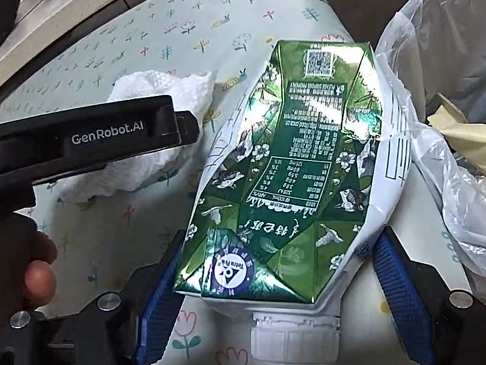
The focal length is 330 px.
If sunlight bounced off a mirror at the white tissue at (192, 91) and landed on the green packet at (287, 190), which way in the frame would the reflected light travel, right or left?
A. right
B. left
A
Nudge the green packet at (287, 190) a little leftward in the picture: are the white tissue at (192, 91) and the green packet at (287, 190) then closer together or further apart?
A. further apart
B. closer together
B
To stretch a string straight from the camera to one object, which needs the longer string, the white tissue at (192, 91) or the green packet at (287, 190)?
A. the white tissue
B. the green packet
A
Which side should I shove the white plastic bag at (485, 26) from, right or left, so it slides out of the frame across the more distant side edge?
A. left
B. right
B
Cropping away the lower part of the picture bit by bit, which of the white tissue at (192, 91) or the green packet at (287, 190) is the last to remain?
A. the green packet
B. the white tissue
B
